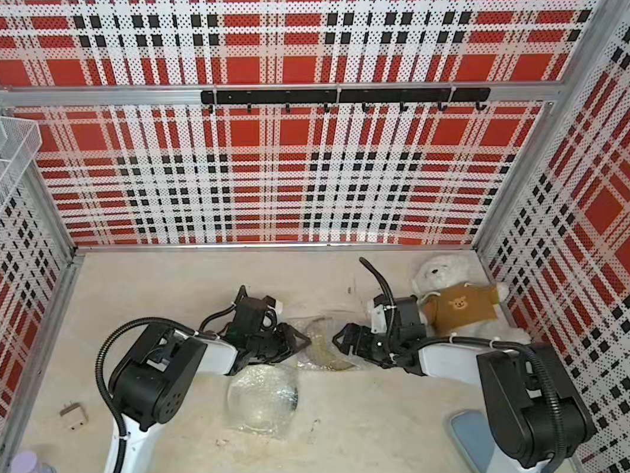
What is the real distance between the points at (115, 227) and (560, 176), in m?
1.11
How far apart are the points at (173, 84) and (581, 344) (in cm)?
100.7
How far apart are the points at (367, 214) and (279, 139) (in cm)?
34.9
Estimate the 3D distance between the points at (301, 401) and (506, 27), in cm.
84.0
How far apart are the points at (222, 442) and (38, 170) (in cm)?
78.5
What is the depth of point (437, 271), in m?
1.05
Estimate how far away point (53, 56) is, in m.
0.87
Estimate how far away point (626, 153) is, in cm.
78.5
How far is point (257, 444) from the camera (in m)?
0.88
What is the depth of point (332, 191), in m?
1.16
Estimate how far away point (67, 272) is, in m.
1.23
